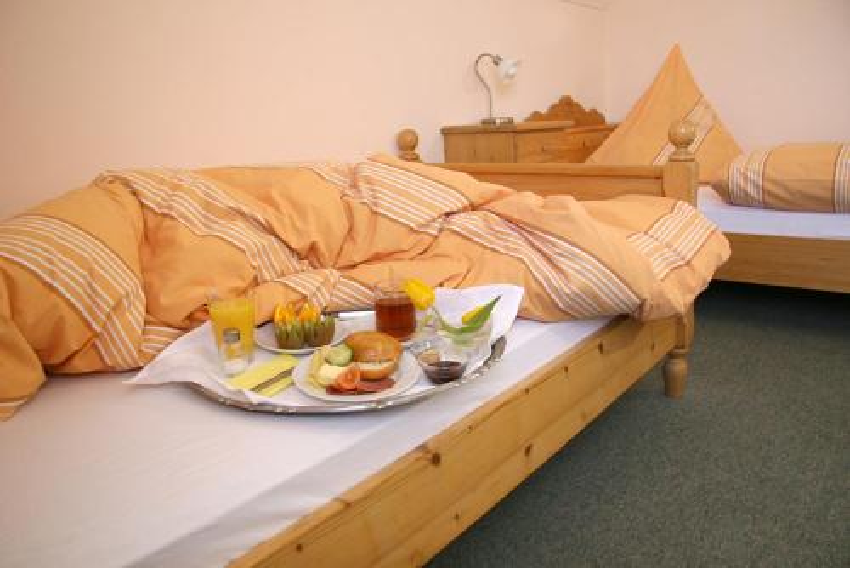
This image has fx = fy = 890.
What's the end-to-end length of the glass of orange juice at pixel (232, 322)? A rough figure will do. Answer: 0.1 m
The breakfast tray: how long? A rough figure will do. Answer: 0.4 m
Which is more close to camera, the glass of orange juice at pixel (232, 322) or the pillow at pixel (662, 116)? Answer: the glass of orange juice
Is the width of the glass of orange juice at pixel (232, 322) above 0.03 m? Answer: yes
Estimate how far from the lens the white plate at pixel (398, 376) is. A rough figure will do. Answer: 1.3 m
Please tell me the depth of the breakfast tray as seen from the camera. A rough figure will do. Answer: 1.2 m
Give me a length estimate for the plate of food at pixel (357, 369). A rough figure will do. Answer: 0.2 m
